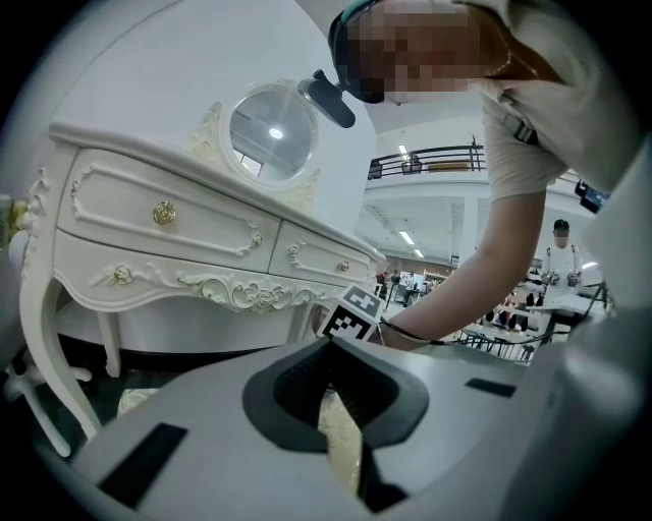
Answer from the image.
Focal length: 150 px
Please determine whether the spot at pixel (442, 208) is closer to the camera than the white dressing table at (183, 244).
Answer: nope
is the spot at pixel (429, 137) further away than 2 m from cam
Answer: yep
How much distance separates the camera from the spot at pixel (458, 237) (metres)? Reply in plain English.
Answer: About 3.53 m.
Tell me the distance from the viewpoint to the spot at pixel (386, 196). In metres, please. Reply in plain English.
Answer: Roughly 3.01 m from the viewpoint.
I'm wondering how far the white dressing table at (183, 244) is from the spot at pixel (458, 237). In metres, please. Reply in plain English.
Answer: roughly 5.25 m
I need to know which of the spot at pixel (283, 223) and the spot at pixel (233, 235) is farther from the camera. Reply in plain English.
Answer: The spot at pixel (283, 223) is farther.
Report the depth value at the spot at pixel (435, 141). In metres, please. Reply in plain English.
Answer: It's roughly 2.97 m from the lens.
